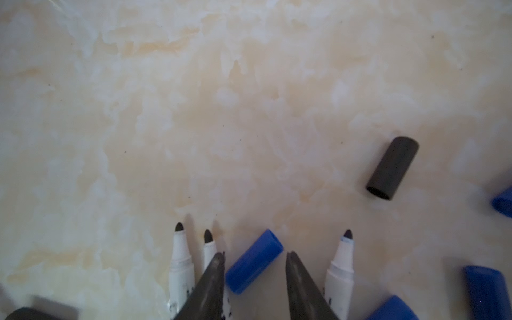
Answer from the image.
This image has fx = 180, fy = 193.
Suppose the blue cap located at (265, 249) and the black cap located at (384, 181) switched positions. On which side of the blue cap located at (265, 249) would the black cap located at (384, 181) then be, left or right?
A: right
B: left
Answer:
B
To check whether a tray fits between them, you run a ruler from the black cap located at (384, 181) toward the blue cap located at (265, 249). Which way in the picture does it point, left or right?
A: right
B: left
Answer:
B
